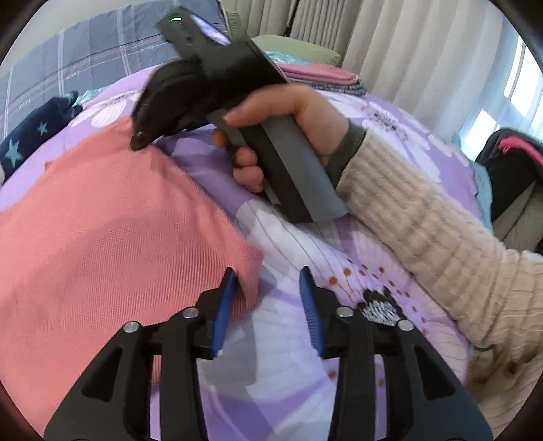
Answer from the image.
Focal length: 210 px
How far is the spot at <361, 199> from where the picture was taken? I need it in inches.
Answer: I'd say 5.8 inches.
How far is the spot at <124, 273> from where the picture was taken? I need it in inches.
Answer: Estimated at 4.3 inches.
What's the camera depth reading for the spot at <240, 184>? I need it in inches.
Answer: Around 6.4 inches.
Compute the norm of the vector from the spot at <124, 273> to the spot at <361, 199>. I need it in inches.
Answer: Estimated: 6.9 inches.
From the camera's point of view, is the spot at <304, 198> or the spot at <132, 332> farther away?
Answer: Looks like the spot at <304, 198>.
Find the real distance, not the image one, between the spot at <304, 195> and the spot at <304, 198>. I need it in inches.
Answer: About 0.1 inches, straight-line.
